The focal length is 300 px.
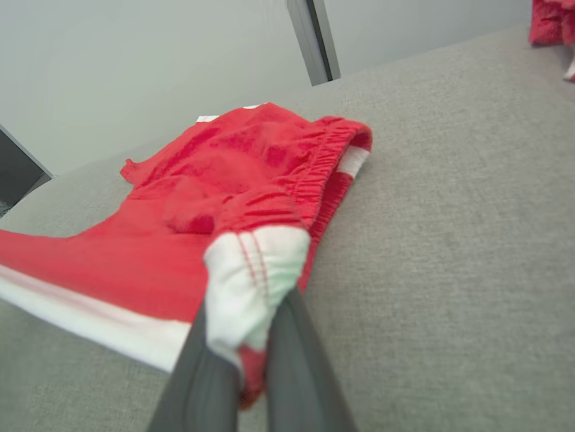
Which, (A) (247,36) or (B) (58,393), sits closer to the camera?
(B) (58,393)

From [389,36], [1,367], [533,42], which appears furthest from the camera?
[389,36]

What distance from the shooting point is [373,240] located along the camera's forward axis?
0.163 meters

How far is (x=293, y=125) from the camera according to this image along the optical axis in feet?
0.711

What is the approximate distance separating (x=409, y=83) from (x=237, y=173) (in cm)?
17.9

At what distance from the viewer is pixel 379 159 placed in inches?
8.09

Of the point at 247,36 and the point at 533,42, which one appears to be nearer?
the point at 533,42

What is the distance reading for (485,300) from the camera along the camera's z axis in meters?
0.129

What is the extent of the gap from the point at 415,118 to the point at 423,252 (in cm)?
12.3

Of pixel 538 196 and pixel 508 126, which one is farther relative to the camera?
pixel 508 126

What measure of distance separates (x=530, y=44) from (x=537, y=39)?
1.1cm

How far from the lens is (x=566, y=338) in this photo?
113mm

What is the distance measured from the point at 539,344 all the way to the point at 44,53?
998 millimetres

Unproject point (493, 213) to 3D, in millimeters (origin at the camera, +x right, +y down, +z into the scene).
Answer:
(101, -2, 154)

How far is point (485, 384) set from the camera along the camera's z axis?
11.1cm

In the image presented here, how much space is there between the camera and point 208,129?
303 mm

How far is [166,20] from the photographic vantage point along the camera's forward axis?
58.0 centimetres

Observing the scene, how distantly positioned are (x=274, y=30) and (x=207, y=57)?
0.524 feet

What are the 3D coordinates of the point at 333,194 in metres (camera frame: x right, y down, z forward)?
(0.028, -0.013, 0.183)

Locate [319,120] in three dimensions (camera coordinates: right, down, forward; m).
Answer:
(0.021, -0.063, 0.196)

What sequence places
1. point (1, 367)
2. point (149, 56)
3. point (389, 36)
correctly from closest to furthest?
point (1, 367), point (389, 36), point (149, 56)

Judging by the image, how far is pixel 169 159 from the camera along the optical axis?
29.5cm

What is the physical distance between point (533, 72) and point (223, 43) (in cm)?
55.6
